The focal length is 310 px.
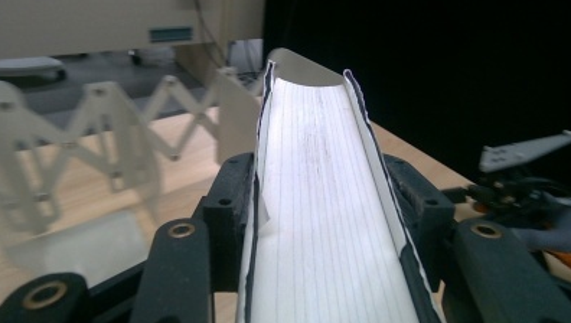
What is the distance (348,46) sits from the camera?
1.508m

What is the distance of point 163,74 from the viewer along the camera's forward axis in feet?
6.480

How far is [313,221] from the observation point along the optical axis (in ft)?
0.289

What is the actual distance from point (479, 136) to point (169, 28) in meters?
1.420

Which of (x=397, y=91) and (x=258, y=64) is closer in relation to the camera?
(x=397, y=91)

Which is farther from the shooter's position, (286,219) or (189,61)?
(189,61)

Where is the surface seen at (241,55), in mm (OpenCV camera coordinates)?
(-286, -687, 2018)

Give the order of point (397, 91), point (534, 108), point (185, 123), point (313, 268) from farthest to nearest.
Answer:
point (397, 91), point (534, 108), point (185, 123), point (313, 268)

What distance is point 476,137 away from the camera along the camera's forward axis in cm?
113.8

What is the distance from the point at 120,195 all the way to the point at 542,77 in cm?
115.8

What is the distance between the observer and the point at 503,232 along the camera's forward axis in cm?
6.7

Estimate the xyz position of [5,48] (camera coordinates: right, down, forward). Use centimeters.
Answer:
(-106.6, -43.1, 116.1)

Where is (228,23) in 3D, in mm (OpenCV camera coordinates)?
(-308, -743, 1674)

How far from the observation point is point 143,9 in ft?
4.519

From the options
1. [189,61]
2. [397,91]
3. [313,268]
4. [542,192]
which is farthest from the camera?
[189,61]

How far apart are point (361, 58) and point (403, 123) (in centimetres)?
36.4

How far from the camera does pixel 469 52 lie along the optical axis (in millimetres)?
1079

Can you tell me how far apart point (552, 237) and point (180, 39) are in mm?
1629

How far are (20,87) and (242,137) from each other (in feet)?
6.042

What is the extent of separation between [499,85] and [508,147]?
83.5cm

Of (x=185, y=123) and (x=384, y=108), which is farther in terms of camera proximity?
(x=384, y=108)

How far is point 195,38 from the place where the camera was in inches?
63.17

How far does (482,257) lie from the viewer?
0.200 ft
